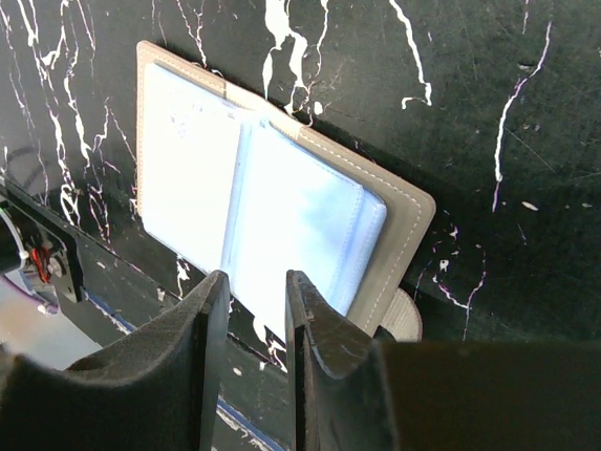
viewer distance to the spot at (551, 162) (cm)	13.1
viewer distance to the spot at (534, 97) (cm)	12.7
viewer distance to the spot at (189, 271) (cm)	26.9
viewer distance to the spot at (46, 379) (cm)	3.9
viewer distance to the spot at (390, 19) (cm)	14.3
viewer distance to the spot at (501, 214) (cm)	14.4
